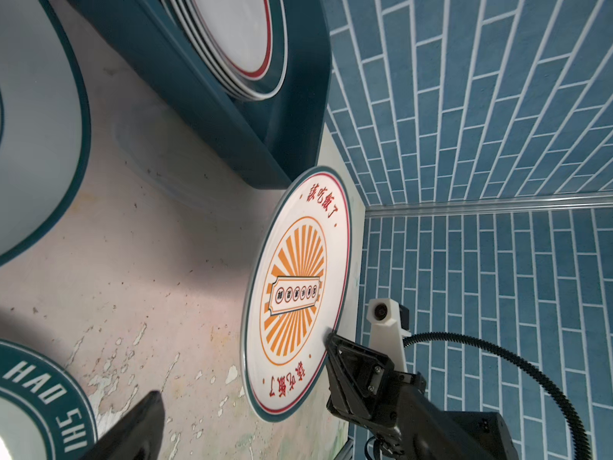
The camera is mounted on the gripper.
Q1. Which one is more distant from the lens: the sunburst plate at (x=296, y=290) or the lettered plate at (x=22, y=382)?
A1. The sunburst plate, by depth.

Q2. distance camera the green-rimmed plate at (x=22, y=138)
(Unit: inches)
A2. Around 5.2 inches.

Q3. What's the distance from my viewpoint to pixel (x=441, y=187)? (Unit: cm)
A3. I'd say 84.1 centimetres.

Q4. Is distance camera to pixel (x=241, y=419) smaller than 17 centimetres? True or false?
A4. false

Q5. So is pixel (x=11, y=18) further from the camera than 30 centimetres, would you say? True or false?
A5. false

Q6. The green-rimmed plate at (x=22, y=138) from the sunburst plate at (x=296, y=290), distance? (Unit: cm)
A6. It comes to 18.9 centimetres.

